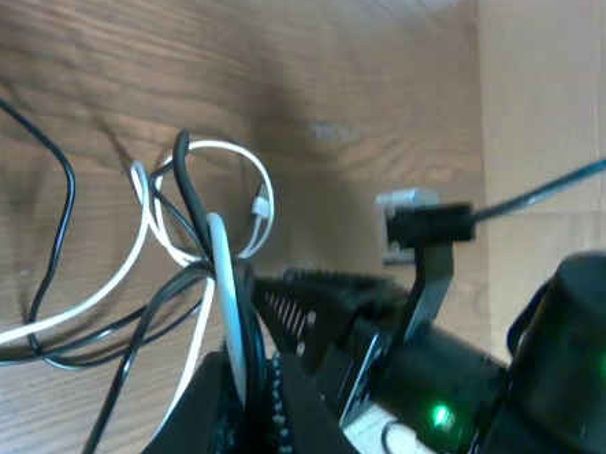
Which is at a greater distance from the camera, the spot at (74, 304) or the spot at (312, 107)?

The spot at (312, 107)

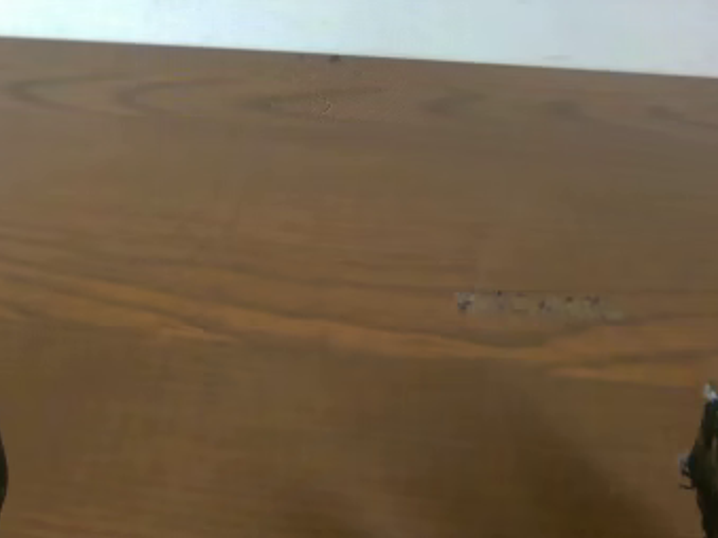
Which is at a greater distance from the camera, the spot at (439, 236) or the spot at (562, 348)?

The spot at (439, 236)

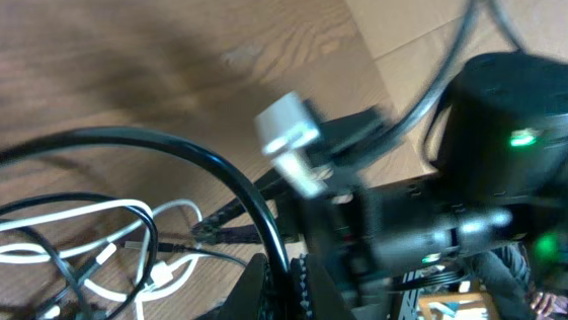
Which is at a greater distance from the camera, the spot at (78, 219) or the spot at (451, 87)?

The spot at (78, 219)

